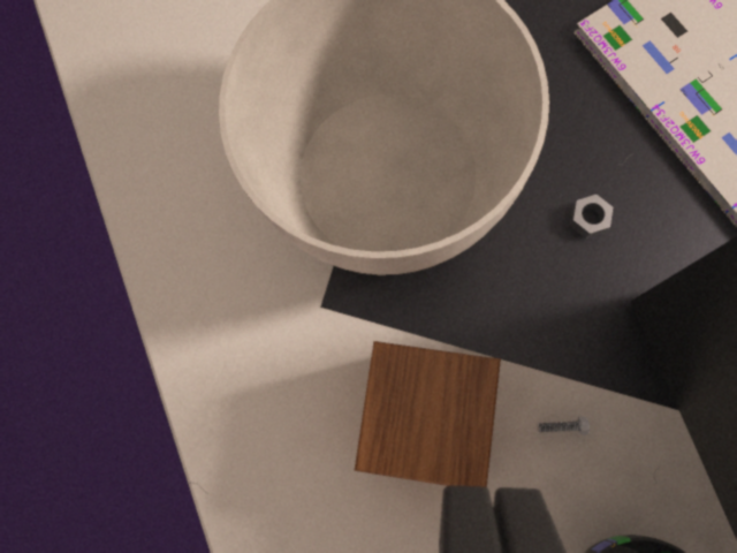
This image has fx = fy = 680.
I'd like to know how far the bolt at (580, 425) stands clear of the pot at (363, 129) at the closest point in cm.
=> 9.6
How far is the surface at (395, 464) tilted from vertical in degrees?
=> 90
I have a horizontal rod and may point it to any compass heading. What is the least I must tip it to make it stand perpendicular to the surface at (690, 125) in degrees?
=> 90
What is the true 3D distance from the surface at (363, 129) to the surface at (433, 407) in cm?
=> 17.1
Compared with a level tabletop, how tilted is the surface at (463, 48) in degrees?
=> 78
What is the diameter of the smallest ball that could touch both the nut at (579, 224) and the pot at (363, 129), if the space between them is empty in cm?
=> 4.4
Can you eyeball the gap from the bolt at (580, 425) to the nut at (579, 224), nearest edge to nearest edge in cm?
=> 9.5
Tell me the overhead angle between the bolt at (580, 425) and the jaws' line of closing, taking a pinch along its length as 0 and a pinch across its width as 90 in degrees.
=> 5
